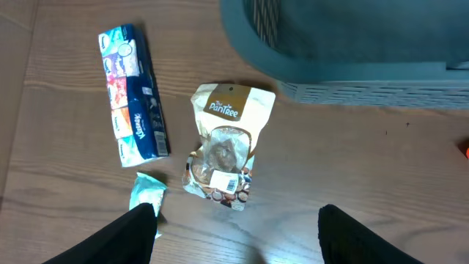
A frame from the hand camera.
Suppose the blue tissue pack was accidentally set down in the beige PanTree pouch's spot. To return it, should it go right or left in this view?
Left.

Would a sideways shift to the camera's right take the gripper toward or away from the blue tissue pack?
Away from.

